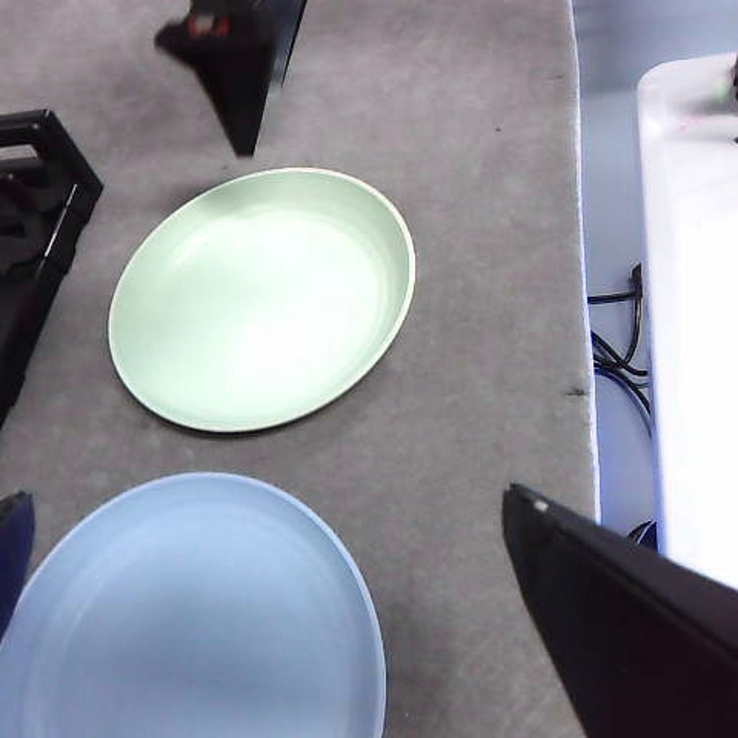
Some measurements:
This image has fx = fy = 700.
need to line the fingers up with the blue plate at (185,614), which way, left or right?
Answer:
Going by the photo, left.
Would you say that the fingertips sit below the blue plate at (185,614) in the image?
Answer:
No.
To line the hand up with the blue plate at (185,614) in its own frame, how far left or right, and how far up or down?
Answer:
It's 1.7 inches to the left and 6.8 inches down.
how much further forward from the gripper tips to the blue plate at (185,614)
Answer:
The blue plate at (185,614): 7.0 inches.
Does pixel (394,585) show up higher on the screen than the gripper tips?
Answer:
No.
